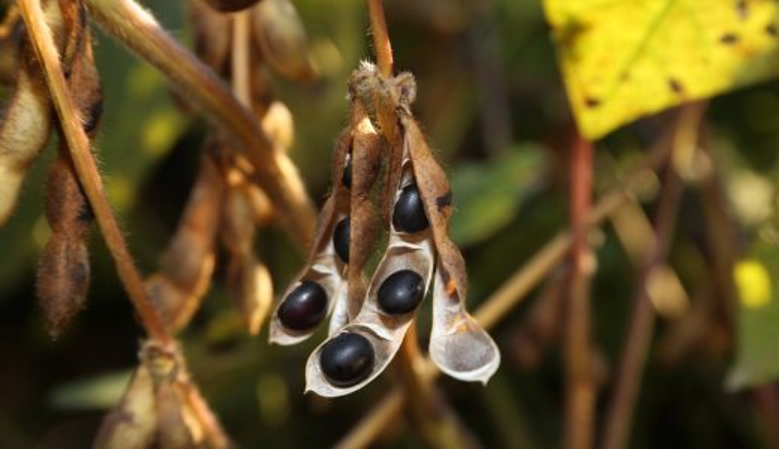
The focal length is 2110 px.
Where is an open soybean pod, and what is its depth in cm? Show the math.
Position in the image: (450, 286)
Endpoints: (411, 118), (471, 379)
Size in the image = √((471 − 411)² + (379 − 118)²) = 268 px
True size ≈ 3.9 cm
Depth = focal length × true size ÷ size in the image = 2110 × 3.9 ÷ 268 = 30.7 cm
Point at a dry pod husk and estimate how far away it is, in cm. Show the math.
Position in the image: (69, 205)
Endpoints: (57, 334), (87, 32)
Size in the image = √((87 − 57)² + (334 − 32)²) = 303 px
True size ≈ 4.6 cm
Depth = focal length × true size ÷ size in the image = 2110 × 4.6 ÷ 303 = 32.0 cm
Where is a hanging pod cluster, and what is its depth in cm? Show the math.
Position in the image: (402, 258)
Endpoints: (378, 374), (384, 78)
Size in the image = √((384 − 378)² + (374 − 78)²) = 296 px
True size ≈ 4.4 cm
Depth = focal length × true size ÷ size in the image = 2110 × 4.4 ÷ 296 = 31.4 cm
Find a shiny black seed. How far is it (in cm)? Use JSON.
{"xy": [346, 359], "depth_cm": 30.7}
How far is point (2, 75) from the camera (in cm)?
34.4
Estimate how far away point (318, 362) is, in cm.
31.1
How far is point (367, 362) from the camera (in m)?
0.31
